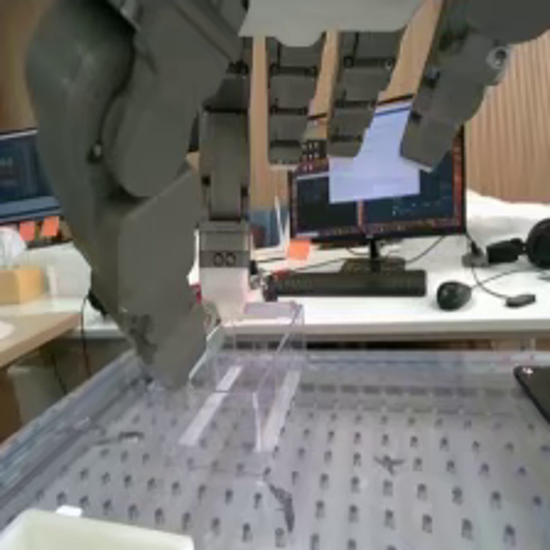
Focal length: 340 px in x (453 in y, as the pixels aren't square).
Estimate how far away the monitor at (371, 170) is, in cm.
103.4
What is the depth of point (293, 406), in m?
0.37
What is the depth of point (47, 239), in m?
1.67
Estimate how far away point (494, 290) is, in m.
0.79
